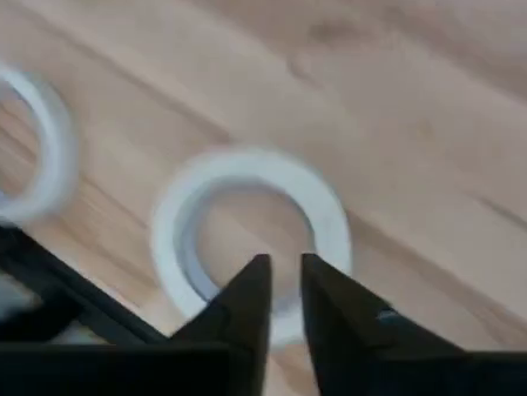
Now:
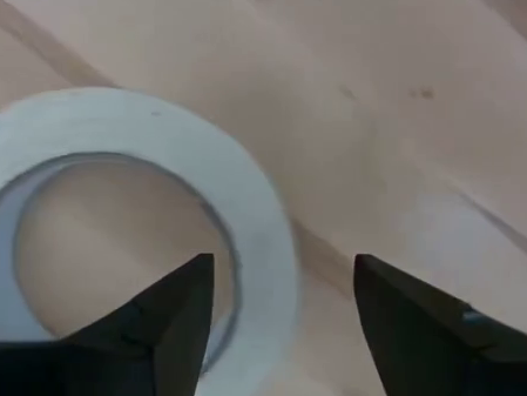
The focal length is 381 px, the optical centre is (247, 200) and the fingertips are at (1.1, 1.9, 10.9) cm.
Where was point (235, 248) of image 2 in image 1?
[312, 229]
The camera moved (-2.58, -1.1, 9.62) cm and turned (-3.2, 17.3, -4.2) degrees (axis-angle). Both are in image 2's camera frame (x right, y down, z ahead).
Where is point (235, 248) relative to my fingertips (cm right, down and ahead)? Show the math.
In image 1: (312, 229)
Lens distortion: small
Corrected for the turn = (312, 229) rotated by (3.2, -17.3, 4.2) degrees = (195, 208)
Parallax in x = 195 − 235 = -40 px
Pixels from centre = 195 − 247 = -52 px
Depth = (focal length × move right − pixels from centre × move ahead) ÷ parallax = (381 × (-2.58) − (-52) × 9.62) ÷ (-40) = (-982.98 − (-500.24)) ÷ (-40) = -482.74 ÷ (-40) = 12.1 cm
Right of the camera = (x − centre x) × depth ÷ focal length = (235 − 247) × 12.1 ÷ 381 = -0.4 cm
Down from the camera = (y − centre y) × depth ÷ focal length = (248 − 200) × 12.1 ÷ 381 = 1.5 cm
Offset = (right, down, depth) − fingertips = (-0.4, 1.5, 12.1) − (1.1, 1.9, 10.9) = (-1.5, -0.4, 1.2) cm
Between the fingers? maybe
